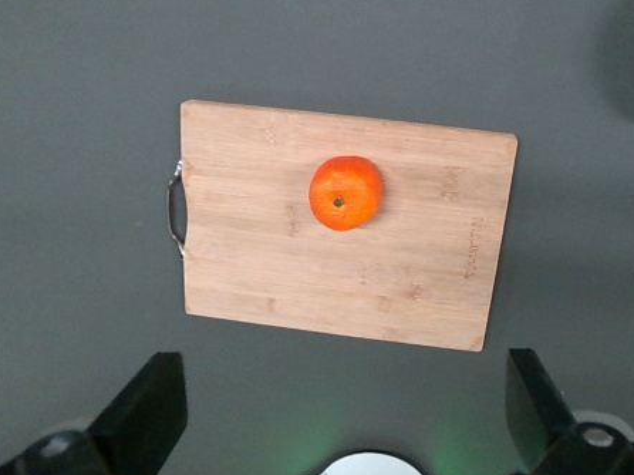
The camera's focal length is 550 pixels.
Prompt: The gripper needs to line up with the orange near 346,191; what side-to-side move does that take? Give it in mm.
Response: 23 mm to the left

